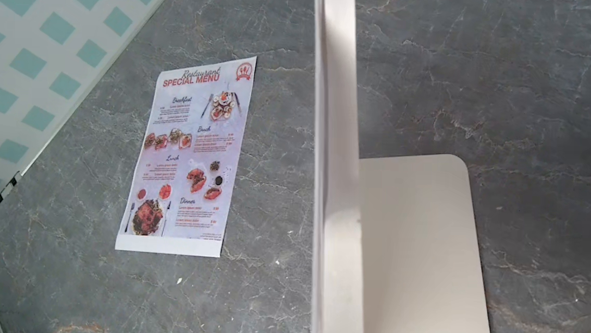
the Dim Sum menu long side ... 207 mm
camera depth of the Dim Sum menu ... 371 mm
